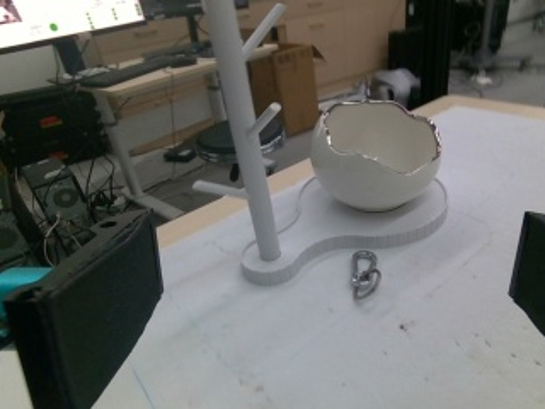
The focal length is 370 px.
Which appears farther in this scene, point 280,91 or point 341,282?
point 280,91

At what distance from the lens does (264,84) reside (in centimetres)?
225.1

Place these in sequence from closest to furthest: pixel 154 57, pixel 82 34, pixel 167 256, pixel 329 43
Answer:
pixel 167 256
pixel 82 34
pixel 154 57
pixel 329 43

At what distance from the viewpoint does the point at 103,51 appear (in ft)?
7.42

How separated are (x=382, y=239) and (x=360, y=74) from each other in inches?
131.76

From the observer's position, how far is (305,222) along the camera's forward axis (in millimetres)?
392

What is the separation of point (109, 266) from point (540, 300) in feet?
0.30

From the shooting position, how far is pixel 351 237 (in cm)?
36.0

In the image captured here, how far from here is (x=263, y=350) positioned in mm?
277

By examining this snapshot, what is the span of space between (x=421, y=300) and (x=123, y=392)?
9.18 inches

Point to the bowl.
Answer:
(375, 157)

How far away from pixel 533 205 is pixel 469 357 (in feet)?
0.74

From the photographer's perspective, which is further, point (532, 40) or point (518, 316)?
point (532, 40)

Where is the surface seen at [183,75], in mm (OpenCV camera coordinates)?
(-342, -497, 1452)

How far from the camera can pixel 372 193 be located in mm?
352

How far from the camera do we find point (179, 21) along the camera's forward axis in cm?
237.3

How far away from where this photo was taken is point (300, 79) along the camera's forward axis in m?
2.28

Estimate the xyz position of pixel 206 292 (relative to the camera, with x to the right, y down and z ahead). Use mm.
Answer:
(-59, 80, 341)
